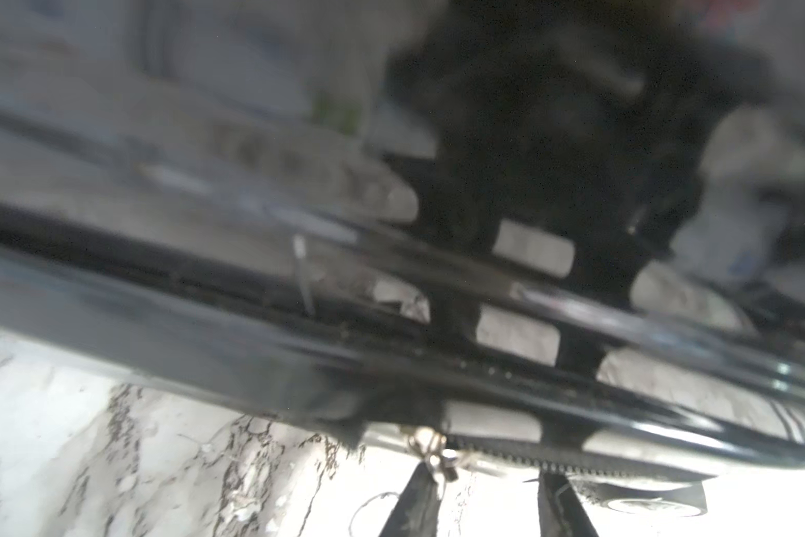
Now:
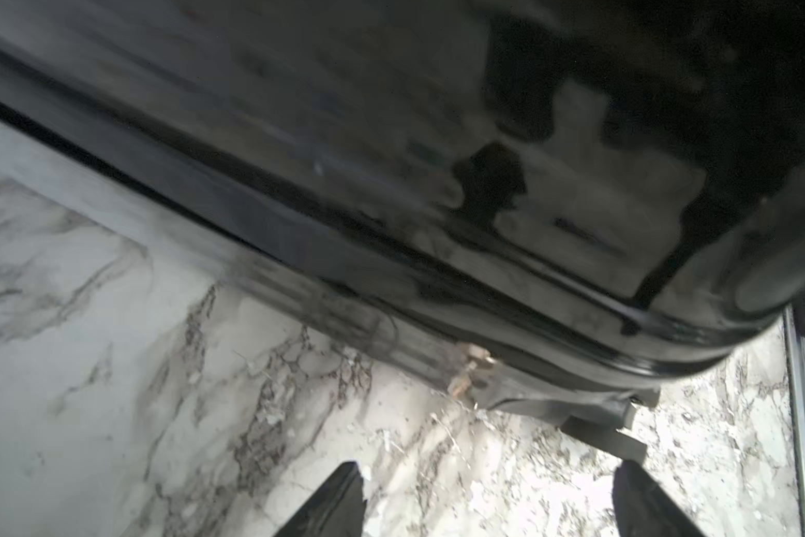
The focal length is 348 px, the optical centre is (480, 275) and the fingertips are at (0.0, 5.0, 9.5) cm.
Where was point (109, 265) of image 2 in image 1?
out of view
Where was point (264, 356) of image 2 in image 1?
[223, 433]
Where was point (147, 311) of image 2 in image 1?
[48, 406]
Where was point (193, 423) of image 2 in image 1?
out of view
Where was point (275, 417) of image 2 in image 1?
[247, 510]
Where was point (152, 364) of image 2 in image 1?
[63, 478]
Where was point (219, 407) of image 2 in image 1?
[168, 515]
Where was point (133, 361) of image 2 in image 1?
[33, 480]
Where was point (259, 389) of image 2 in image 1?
[221, 478]
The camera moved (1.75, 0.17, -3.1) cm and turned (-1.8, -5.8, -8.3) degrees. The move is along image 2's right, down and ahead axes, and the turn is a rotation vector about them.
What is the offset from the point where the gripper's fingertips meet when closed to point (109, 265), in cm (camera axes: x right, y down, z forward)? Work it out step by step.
Same point in image 1: out of view, so can't triangulate
Depth by eye ≈ 19.5 cm
Right of the camera = (x - centre x) × depth / focal length = (109 - 480) × 19.5 / 348 = -20.8 cm
Down from the camera = (y - centre y) × depth / focal length = (265 - 275) × 19.5 / 348 = -0.6 cm
From the fingertips = (right, down, depth) - fingertips = (-20.8, -0.6, 19.5) - (0.0, 5.0, 9.5) = (-20.8, -5.6, 10.0) cm
Would the fingertips close on that exact spot? no
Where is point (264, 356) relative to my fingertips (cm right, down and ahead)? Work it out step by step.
Same point in image 1: (223, 433)
Lens distortion: small, but non-square pixels can throw off triangulation
Depth by eye ≈ 20.4 cm
Right of the camera ≈ -12.7 cm
Down from the camera ≈ 4.4 cm
From the fingertips = (right, down, depth) - fingertips = (-12.7, 4.4, 20.4) - (0.0, 5.0, 9.5) = (-12.7, -0.6, 10.9) cm
Would the fingertips close on that exact spot? no
